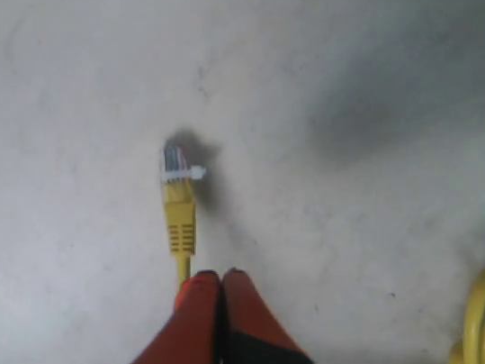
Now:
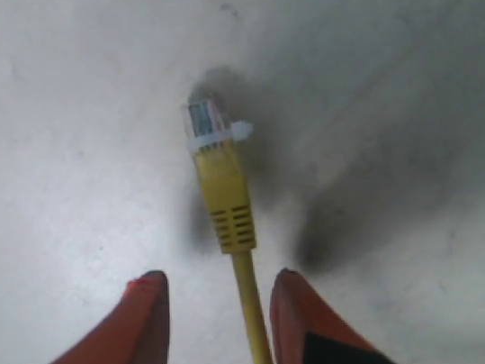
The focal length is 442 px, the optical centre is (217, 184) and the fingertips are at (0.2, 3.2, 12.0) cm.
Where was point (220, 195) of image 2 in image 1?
[175, 215]
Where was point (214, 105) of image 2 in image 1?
[181, 152]
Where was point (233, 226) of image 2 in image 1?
[181, 237]
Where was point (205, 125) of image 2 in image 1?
[173, 165]
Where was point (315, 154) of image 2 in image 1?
[244, 199]
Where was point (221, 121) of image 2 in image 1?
[185, 163]
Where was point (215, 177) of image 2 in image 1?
[174, 202]
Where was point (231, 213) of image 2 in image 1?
[181, 228]
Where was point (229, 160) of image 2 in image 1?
[185, 191]
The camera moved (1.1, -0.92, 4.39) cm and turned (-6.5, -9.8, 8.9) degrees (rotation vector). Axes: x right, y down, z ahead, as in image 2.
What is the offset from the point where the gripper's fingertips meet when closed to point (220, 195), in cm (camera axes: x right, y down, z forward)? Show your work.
Same point in image 1: (175, 215)
Lens distortion: small
Corrected for the turn = (175, 215) rotated by (6.5, 9.8, -8.9) degrees = (252, 165)
Parallax in x = 252 - 220 = 32 px
Pixels from centre = 252 - 217 = 35 px
Depth = (focal length × move right - pixels from centre × move ahead) / parallax = (442 × 1.1 - 35 × 4.39) / 32 = (486.2 - 153.65) / 32 = 332.55 / 32 = 10.4 cm
Right of the camera = (x - centre x) × depth / focal length = (220 - 217) × 10.4 / 442 = 0.1 cm
Down from the camera = (y - centre y) × depth / focal length = (195 - 184) × 10.4 / 442 = 0.3 cm
Offset = (right, down, depth) - fingertips = (0.1, 0.3, 10.4) - (0.2, 3.2, 12.0) = (-0.1, -2.9, -1.6) cm
If I closed now, would that point be between the fingertips? no
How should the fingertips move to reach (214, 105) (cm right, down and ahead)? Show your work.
Same point in image 1: (181, 152)
Lens distortion: small
Corrected for the turn = (181, 152) rotated by (6.5, 9.8, -8.9) degrees = (248, 101)
Parallax in x = 248 - 214 = 34 px
Pixels from centre = 248 - 217 = 31 px
Depth = (focal length × move right - pixels from centre × move ahead) / parallax = (442 × 1.1 - 31 × 4.39) / 34 = (486.2 - 136.09) / 34 = 350.11 / 34 = 10.3 cm
Right of the camera = (x - centre x) × depth / focal length = (214 - 217) × 10.3 / 442 = -0.1 cm
Down from the camera = (y - centre y) × depth / focal length = (105 - 184) × 10.3 / 442 = -1.8 cm
Offset = (right, down, depth) - fingertips = (-0.1, -1.8, 10.3) - (0.2, 3.2, 12.0) = (-0.3, -5.0, -1.7) cm
If I closed now, would that point be between the fingertips? no
